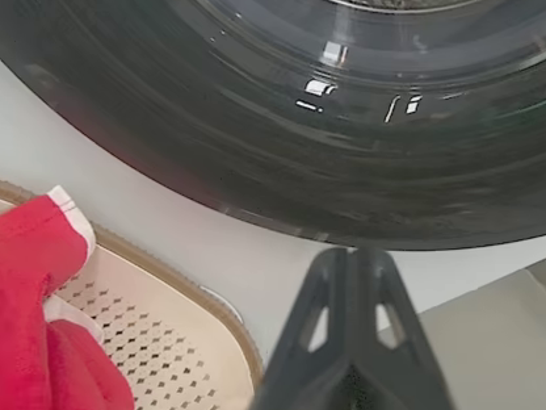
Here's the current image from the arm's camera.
What's the z-distance of the surface at (318,22) from the camera (inches)? Write numbers in words.
Answer: Sixteen inches
Is the distance from the camera to the door at (246,96) greater than the distance to the surface at (26,171)? True or false?
Answer: False
How far into the scene is the surface at (328,132), counting from the camera (inches)? Write numbers in words.
Answer: Fifteen inches
How far does the surface at (76,339) lie from the point of view of this shot (inches)? Write numbers in words.
Answer: Twenty inches
